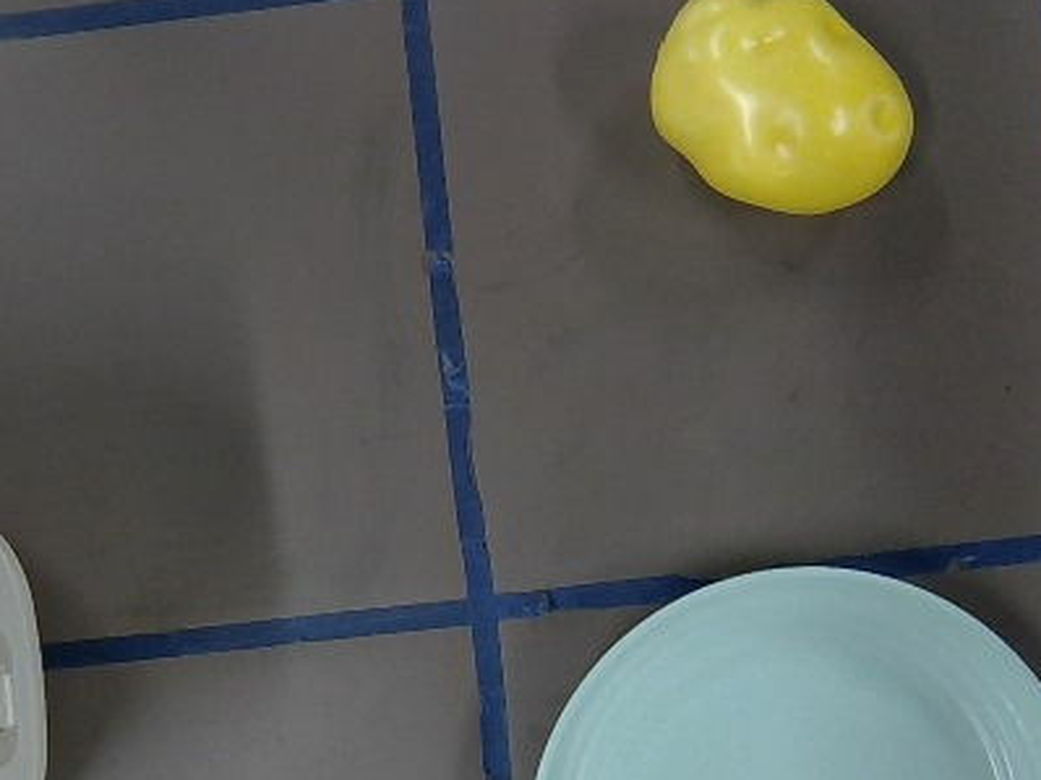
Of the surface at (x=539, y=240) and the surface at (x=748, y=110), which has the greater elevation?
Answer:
the surface at (x=748, y=110)
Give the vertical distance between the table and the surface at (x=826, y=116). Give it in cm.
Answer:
~4.6 cm
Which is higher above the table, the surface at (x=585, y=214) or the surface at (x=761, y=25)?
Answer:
the surface at (x=761, y=25)
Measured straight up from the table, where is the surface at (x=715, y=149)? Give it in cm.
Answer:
~3.5 cm
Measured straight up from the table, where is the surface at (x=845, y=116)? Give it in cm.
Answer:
~4.6 cm
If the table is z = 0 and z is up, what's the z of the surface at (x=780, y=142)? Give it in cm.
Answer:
~4.4 cm
